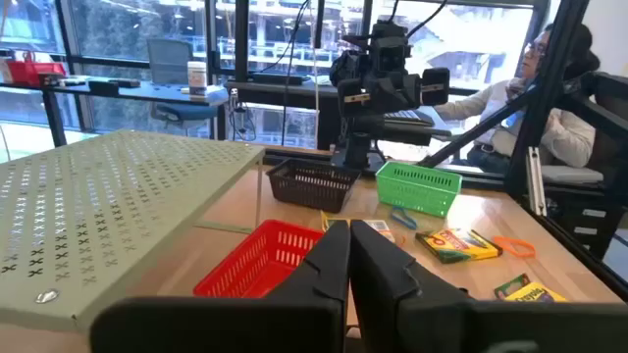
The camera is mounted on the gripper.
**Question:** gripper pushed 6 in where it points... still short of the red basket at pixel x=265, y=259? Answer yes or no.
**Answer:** yes

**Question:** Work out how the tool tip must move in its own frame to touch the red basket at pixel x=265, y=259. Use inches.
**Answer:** 3.0 left, 6.9 down, 9.7 forward

